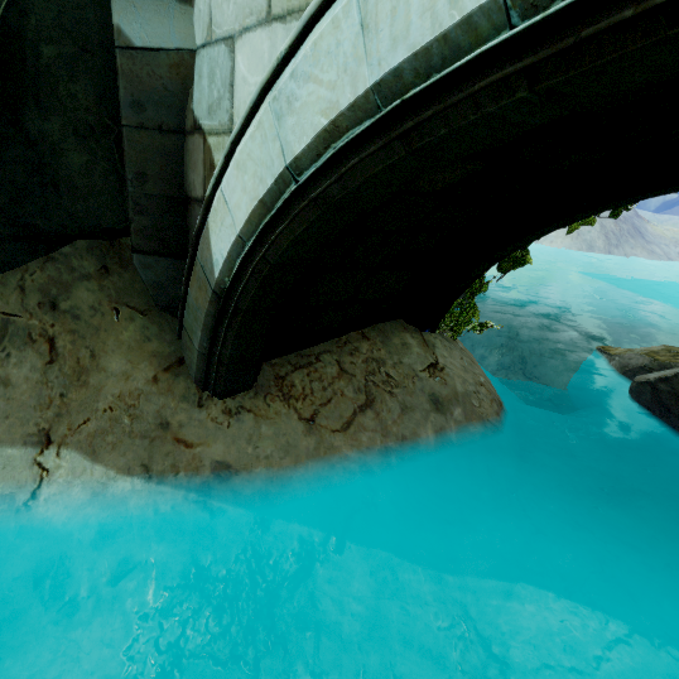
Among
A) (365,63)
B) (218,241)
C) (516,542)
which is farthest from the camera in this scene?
(516,542)

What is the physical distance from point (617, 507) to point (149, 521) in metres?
5.74

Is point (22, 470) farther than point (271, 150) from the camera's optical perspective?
Yes

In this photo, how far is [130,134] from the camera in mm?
4142

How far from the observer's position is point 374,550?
4.17 meters

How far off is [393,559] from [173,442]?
2.66m

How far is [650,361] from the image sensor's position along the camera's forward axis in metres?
8.05

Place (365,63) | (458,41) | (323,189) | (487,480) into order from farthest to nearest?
(487,480) > (323,189) > (365,63) > (458,41)

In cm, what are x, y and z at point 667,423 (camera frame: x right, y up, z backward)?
(546, -142, -665)

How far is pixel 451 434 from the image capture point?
558 cm

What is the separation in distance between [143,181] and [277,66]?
2375 mm

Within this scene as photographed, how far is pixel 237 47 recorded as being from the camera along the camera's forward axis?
3.11 metres

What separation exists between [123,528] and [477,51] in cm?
445

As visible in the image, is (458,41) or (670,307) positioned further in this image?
(670,307)

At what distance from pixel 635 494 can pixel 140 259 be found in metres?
7.18

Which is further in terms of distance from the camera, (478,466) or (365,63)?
(478,466)

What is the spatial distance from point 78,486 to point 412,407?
13.0ft

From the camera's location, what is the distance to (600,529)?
4854mm

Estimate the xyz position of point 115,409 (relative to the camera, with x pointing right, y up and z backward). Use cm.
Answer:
(-240, -76, -430)

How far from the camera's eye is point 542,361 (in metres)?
27.7

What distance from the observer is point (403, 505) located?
15.2 ft

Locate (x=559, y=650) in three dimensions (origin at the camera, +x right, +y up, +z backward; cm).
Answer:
(206, -292, -363)

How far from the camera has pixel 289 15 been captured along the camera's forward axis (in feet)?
8.57
